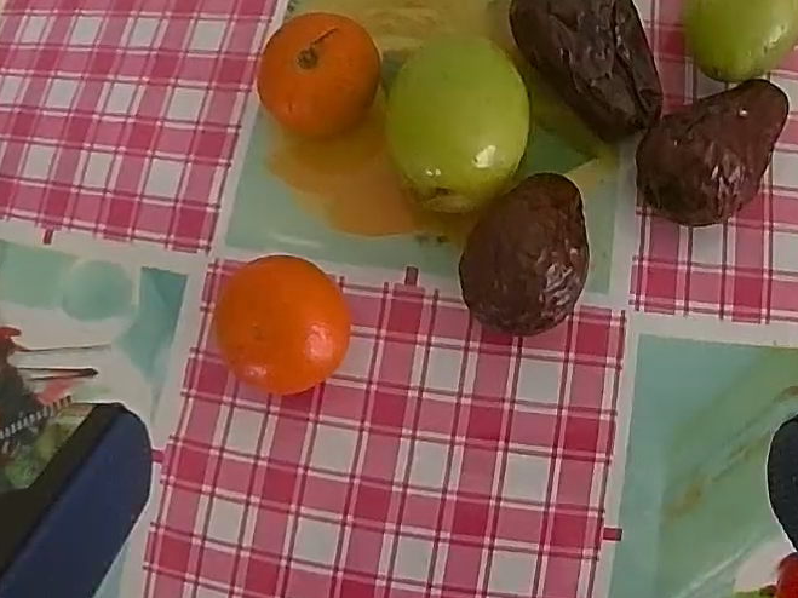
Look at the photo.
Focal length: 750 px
If the image were spun a whole turn in its own plane, would the dark brown wrinkled avocado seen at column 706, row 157 lie to the right or left of the dark fruit seen at column 572, row 16?
A) right
B) left
A)
Would turning the camera left swing it toward or away from the dark brown wrinkled avocado?
A) away from
B) toward
A)
If the gripper drifted off the orange seen at column 282, row 322 and ended up over the dark fruit seen at column 572, row 16, which way did it drift, left or right?
A) left
B) right
B)
